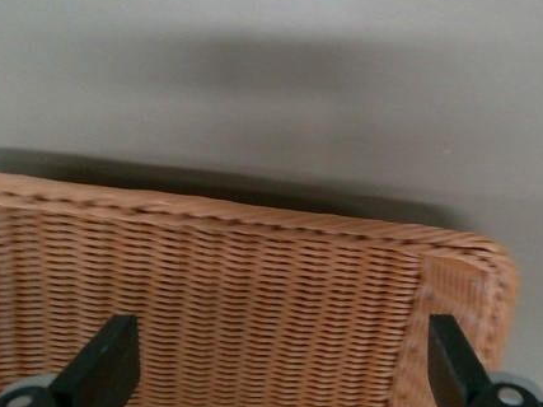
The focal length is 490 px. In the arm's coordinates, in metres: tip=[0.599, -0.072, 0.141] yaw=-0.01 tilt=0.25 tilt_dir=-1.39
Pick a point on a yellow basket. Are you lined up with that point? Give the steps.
Yellow basket: pixel (284, 318)
Where the gripper would land: (285, 210)
Error right in the image ≈ -0.006 m
Error up in the image ≈ -0.105 m
Image right, in the arm's axes = (cos(yaw), sin(yaw)) = (cos(-0.01), sin(-0.01)) = (1.000, -0.010)
Image up, in the arm's axes = (-sin(yaw), cos(yaw)) = (0.010, 1.000)
Move = error right × image right + error up × image up = -0.006 × (1.000, -0.010) + (-0.105) × (0.010, 1.000) = (-0.007, -0.105) m
Target = tip + move = (0.599, -0.072) + (-0.007, -0.105) = (0.592, -0.177) m
Distance to move = √((-0.007)² + (-0.105)²) = 0.105 m
Lined up (within 0.02 m)? 0.105 ≥ 0.02, so no
